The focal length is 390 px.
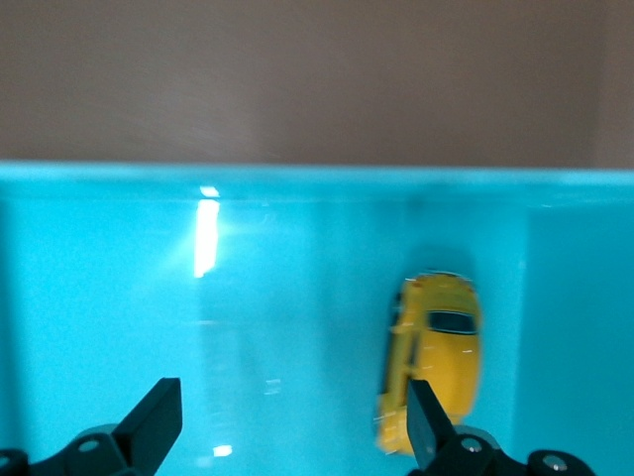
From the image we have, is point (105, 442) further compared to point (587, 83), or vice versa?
point (587, 83)

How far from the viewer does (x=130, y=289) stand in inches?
8.18

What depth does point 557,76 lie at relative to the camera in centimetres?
21.7

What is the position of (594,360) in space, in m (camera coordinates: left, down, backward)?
(-0.132, 0.057, -0.183)

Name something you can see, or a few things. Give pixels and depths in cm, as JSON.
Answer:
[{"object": "car", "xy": [436, 358], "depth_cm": 19.0}]

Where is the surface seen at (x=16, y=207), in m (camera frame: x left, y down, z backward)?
(0.158, -0.018, -0.197)

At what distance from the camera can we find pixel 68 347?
0.211 m

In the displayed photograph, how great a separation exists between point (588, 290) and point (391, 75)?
149 mm

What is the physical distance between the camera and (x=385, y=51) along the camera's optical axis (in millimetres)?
210

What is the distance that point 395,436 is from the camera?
203mm

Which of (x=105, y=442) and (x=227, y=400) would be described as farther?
(x=227, y=400)

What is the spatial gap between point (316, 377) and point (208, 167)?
0.134 m

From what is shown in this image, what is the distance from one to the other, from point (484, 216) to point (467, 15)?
11.2 centimetres

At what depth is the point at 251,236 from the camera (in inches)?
8.23

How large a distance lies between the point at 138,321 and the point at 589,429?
23.9cm

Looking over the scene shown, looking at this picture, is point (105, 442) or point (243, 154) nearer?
point (105, 442)

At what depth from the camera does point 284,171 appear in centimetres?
21.1

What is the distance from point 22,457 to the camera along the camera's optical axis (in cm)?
9.8
